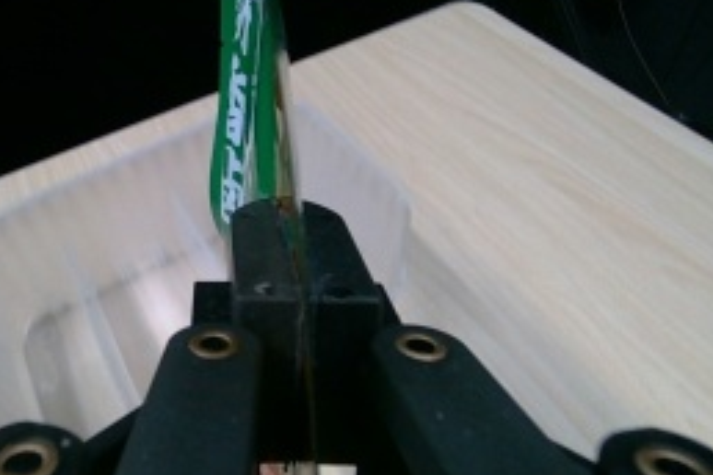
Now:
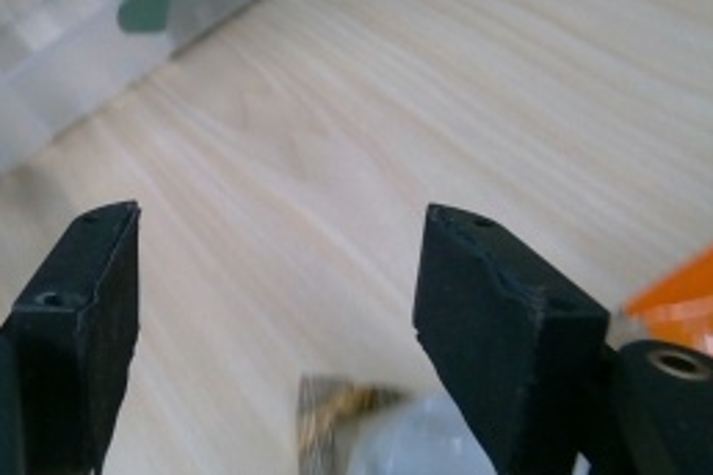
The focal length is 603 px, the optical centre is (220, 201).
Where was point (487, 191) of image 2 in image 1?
out of view
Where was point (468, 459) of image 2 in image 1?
out of view
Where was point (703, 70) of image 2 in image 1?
out of view
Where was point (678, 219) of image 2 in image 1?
out of view
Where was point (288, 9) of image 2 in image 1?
hidden
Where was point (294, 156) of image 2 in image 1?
out of view
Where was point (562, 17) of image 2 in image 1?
out of view
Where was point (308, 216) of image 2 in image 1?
out of view
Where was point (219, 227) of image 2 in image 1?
out of view
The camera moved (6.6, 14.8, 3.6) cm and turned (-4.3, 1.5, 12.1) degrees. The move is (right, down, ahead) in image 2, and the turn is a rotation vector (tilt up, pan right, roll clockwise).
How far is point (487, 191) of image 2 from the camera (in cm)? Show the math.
Same point in image 1: out of view, so can't triangulate
Depth by eye ≈ 22.3 cm
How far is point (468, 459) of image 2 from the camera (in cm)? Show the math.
Same point in image 1: out of view, so can't triangulate
Depth by eye ≈ 13.4 cm
